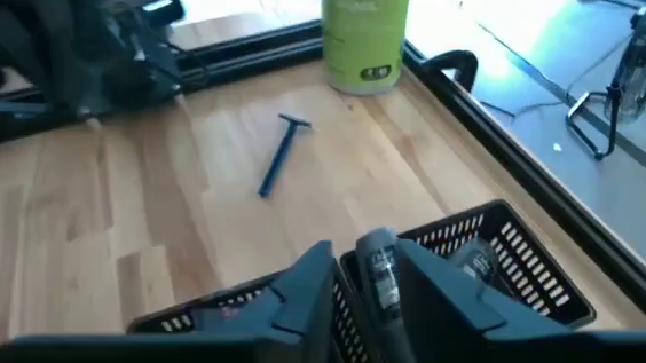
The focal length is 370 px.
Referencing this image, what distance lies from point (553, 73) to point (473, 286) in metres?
2.159

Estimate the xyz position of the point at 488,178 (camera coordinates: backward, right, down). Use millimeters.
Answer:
(-393, 177, -4)

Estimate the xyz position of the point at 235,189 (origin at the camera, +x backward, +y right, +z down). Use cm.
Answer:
(-39.4, -9.2, 0.9)

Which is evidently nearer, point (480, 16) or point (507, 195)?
point (507, 195)

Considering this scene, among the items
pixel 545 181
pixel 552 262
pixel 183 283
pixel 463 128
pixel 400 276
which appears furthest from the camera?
pixel 463 128

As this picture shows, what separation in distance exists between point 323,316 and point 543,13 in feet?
8.929

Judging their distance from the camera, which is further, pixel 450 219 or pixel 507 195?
pixel 507 195

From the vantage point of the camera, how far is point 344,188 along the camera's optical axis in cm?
39.1

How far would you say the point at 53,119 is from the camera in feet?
1.483

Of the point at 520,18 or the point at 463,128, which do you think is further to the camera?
the point at 520,18

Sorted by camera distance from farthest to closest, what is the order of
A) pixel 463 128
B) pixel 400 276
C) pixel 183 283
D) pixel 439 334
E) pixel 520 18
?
pixel 520 18 > pixel 463 128 > pixel 183 283 > pixel 400 276 > pixel 439 334

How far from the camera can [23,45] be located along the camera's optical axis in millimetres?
276

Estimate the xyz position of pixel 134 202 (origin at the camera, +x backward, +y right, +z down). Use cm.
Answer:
(-38.8, -19.4, 2.1)

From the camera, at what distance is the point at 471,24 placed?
2.130 meters

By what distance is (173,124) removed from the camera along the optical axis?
0.459m

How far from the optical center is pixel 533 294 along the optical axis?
0.290m

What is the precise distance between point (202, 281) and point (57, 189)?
20.4 cm

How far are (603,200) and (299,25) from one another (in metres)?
1.349

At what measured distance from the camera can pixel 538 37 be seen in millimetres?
2043

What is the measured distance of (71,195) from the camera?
395mm

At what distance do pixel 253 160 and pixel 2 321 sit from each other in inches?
10.17

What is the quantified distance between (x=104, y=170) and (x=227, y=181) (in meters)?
0.140

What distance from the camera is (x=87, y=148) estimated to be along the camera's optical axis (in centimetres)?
43.7
